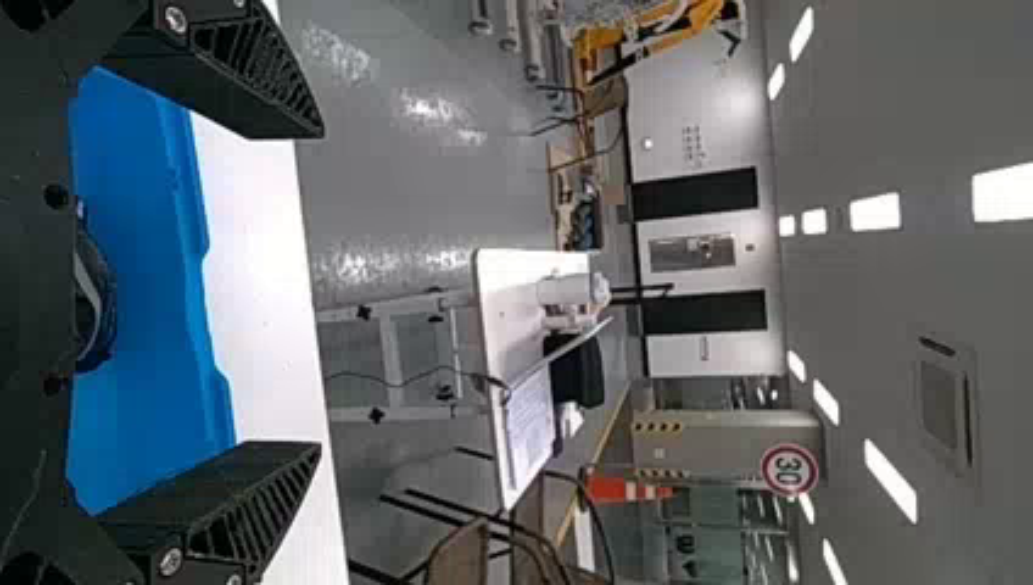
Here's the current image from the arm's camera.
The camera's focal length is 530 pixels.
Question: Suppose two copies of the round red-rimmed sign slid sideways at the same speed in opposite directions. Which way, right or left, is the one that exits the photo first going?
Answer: Right

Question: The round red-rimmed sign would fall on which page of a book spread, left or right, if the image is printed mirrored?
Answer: Left

